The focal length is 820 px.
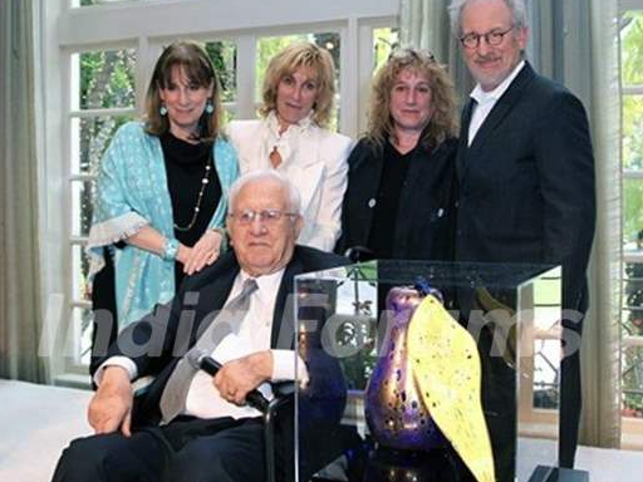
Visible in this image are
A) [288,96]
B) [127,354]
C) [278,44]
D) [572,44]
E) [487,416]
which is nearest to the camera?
[487,416]

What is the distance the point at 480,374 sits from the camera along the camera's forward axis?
1.38 m

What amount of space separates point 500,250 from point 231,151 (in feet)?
3.05

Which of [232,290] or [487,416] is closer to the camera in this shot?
[487,416]

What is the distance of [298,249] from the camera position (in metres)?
2.09

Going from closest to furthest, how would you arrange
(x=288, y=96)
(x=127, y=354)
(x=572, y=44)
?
(x=127, y=354)
(x=288, y=96)
(x=572, y=44)

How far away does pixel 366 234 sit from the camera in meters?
2.42

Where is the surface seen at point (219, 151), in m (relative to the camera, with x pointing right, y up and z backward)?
(-0.32, 0.28, -2.54)

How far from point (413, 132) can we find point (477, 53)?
0.36 metres

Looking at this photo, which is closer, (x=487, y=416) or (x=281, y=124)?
(x=487, y=416)

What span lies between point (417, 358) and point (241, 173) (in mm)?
1279

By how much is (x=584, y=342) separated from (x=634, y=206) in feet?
2.01

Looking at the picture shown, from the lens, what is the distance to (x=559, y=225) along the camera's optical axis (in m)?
2.00

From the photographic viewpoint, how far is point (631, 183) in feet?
10.8

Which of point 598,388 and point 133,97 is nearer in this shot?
point 598,388

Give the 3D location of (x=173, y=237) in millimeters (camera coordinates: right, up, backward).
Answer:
(-446, 10, -2475)

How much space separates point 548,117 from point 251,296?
86cm

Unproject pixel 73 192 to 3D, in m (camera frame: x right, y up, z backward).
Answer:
(-1.32, 0.26, -4.35)

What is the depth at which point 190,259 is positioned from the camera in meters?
2.26

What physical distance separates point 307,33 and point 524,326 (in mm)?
2694

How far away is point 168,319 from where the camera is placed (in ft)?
6.72

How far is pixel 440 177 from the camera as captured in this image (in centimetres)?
233

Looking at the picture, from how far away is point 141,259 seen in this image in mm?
2476
